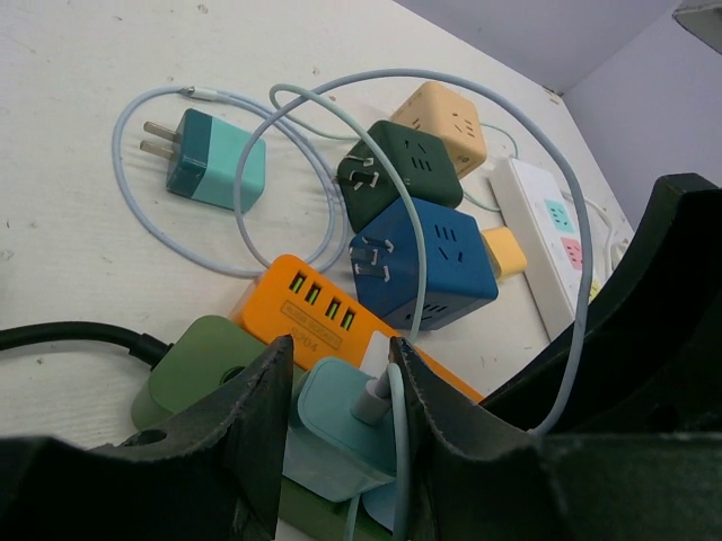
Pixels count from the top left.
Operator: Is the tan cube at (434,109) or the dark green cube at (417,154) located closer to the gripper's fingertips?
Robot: the dark green cube
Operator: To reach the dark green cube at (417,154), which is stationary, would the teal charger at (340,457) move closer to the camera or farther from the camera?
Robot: farther
